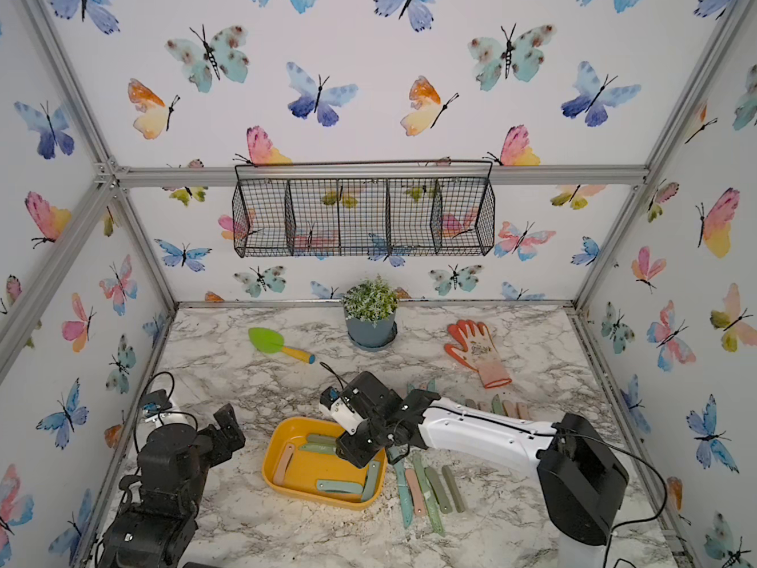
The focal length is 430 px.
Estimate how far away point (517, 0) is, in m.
0.736
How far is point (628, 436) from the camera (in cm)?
99.3
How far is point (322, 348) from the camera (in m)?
1.138
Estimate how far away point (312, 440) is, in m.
0.955
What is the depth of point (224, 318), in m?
1.209
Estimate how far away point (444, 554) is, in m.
0.819
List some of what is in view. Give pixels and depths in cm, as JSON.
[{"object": "green yellow toy trowel", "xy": [268, 341], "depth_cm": 115.9}, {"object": "potted green plant", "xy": [370, 306], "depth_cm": 101.0}, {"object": "red white garden glove", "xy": [475, 345], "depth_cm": 111.3}]
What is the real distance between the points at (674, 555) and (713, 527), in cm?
8.6
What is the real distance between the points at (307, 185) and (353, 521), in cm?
71.8
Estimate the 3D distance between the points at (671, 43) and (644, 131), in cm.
16.2
